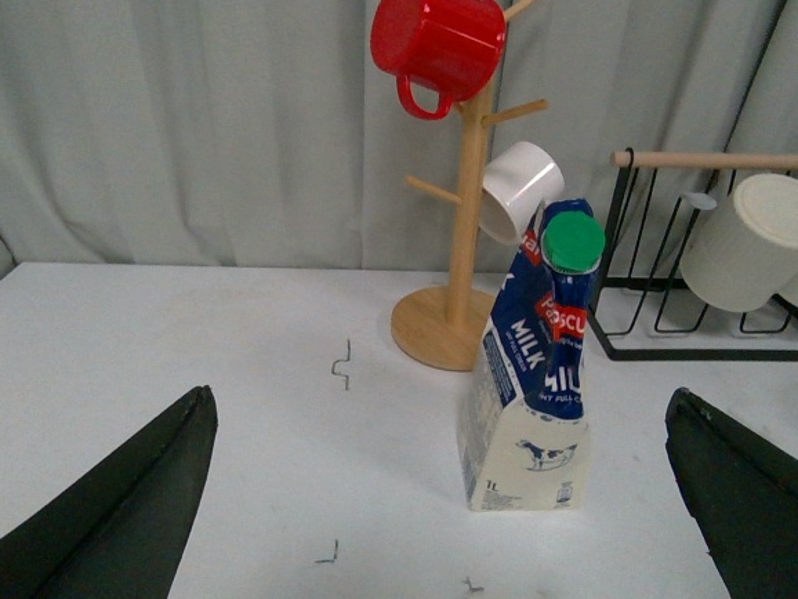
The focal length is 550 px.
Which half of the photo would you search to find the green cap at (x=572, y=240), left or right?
Right.
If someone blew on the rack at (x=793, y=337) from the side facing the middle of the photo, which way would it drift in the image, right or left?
Right.
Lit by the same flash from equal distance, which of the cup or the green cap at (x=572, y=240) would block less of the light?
The green cap.
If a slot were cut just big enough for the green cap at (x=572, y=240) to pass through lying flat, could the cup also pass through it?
No.
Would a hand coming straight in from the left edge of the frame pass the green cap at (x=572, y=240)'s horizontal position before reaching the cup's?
No.
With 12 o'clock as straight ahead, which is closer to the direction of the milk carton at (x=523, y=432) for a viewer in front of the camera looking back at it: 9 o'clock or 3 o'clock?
9 o'clock.
